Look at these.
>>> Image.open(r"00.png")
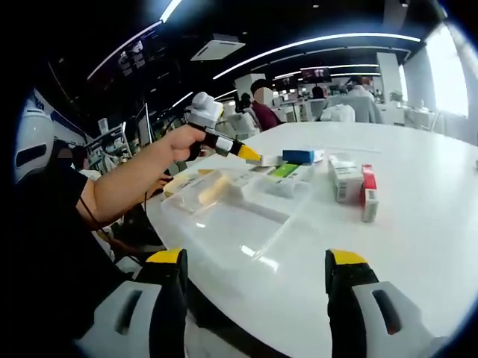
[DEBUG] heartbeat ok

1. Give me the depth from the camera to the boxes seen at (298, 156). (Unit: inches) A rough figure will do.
Roughly 15 inches.
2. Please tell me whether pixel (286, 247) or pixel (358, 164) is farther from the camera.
Pixel (358, 164) is more distant.
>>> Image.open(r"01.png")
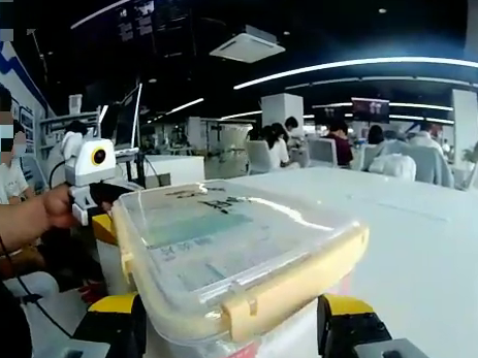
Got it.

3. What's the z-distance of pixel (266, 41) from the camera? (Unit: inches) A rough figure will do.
I'd estimate 121 inches.
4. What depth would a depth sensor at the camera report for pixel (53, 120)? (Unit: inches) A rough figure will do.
The camera is 127 inches from pixel (53, 120).
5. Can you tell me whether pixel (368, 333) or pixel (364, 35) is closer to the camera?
That would be pixel (368, 333).
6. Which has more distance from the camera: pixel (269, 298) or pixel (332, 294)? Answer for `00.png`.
Pixel (269, 298) lies farther out.
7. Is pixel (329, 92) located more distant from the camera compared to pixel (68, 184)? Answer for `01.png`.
yes
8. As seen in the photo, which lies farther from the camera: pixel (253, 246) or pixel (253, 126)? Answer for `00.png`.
Pixel (253, 126), I'd say.
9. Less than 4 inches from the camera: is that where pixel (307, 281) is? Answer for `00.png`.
no
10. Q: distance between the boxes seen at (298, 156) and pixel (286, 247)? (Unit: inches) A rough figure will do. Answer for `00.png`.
roughly 10 inches
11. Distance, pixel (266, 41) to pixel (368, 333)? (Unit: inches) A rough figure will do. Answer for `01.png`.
About 151 inches.
